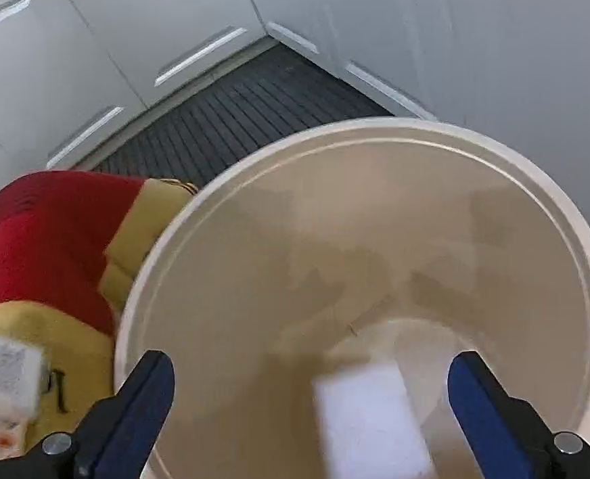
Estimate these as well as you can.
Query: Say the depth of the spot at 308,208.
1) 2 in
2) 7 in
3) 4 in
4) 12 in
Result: 4
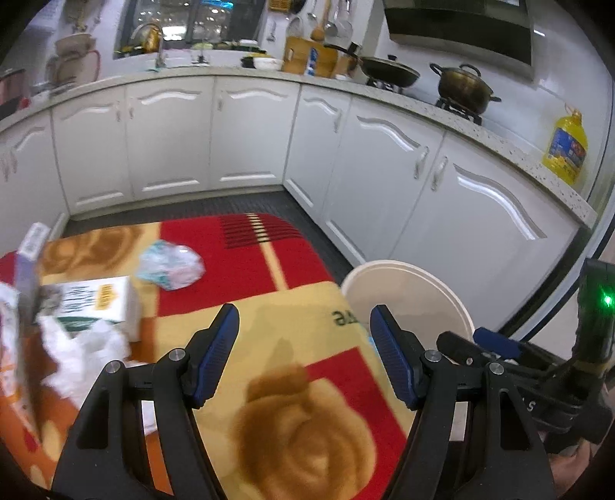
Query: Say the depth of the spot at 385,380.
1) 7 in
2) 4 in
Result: 1
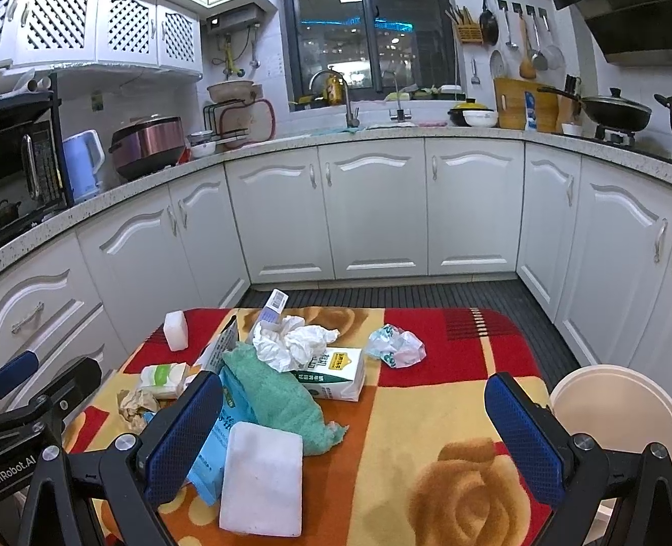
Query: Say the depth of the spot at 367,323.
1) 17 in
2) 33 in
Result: 1
